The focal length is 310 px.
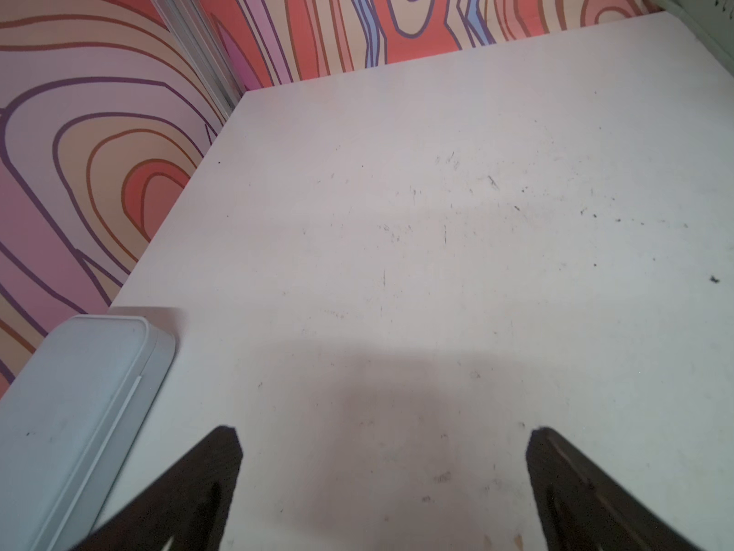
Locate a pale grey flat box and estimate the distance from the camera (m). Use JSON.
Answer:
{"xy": [58, 419], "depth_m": 0.187}

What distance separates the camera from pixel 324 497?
0.15m

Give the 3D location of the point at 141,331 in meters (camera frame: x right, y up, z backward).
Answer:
(-0.146, -0.034, -0.207)

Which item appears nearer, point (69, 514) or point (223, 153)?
point (69, 514)

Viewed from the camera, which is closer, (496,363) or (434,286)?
(496,363)

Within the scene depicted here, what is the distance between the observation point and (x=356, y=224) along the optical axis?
0.784 feet

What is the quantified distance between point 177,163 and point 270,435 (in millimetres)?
346

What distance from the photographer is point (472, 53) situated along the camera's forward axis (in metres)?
0.35

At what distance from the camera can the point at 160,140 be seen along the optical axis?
0.36 metres

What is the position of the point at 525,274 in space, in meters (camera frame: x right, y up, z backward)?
(0.095, 0.001, -0.179)

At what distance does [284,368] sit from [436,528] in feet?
0.36

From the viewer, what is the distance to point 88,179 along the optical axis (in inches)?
11.72

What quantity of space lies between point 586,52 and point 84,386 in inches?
19.03

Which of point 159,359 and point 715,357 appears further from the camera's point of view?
point 159,359

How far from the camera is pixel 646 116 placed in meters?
0.22

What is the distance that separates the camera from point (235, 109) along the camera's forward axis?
1.407ft

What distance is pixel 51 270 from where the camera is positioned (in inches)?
10.60

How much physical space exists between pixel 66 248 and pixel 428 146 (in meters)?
0.33
